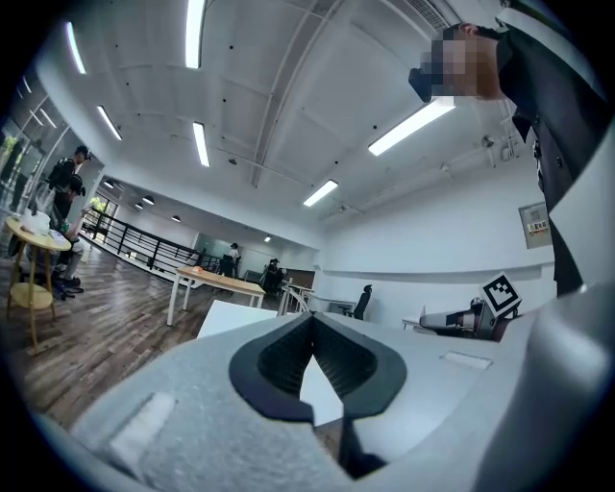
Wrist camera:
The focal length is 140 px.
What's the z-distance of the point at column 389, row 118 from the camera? approximately 5.0 ft
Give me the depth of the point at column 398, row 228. approximately 8.5 ft
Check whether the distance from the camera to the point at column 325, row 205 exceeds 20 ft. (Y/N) N
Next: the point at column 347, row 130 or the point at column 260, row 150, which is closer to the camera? the point at column 347, row 130
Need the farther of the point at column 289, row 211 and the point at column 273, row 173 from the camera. the point at column 289, row 211
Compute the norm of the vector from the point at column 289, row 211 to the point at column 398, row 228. approximately 10.1 ft
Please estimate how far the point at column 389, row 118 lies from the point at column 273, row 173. approximately 9.1 ft
